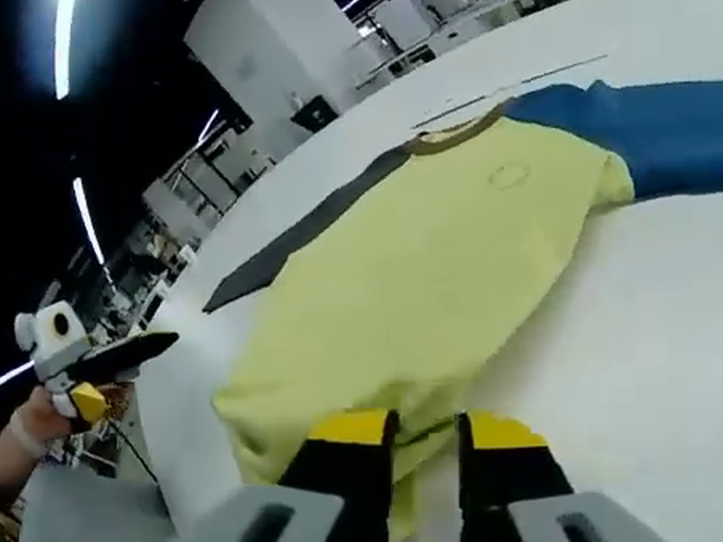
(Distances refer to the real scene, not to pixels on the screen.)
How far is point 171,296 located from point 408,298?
4.160 feet

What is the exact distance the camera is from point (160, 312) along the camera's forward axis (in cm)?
120.5

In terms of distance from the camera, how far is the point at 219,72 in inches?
115.42

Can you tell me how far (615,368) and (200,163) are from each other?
20.754 feet

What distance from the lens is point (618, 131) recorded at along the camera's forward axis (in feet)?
0.485

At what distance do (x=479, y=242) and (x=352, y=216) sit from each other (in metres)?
0.183

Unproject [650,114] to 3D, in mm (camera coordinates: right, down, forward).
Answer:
(179, -100, 137)

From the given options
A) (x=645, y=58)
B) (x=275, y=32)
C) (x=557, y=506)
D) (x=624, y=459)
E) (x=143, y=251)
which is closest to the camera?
(x=557, y=506)

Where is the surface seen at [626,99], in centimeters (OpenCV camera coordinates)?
(18.3, -12.2, 16.0)

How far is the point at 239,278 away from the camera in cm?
53.2

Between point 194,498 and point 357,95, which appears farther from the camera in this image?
point 357,95

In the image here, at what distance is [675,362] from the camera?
2.93 inches

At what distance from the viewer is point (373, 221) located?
0.302 meters

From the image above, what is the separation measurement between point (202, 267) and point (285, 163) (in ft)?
1.580

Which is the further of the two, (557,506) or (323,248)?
(323,248)

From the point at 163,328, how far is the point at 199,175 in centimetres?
542.9

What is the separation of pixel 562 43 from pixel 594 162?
1.041 ft

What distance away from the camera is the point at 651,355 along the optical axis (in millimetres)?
84

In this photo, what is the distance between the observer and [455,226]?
21.1 cm

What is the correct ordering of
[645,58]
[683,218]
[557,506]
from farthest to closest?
1. [645,58]
2. [683,218]
3. [557,506]

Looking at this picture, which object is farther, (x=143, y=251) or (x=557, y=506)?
(x=143, y=251)

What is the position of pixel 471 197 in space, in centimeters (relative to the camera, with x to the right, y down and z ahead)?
(7.5, -5.1, 22.0)

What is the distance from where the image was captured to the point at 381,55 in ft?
7.516
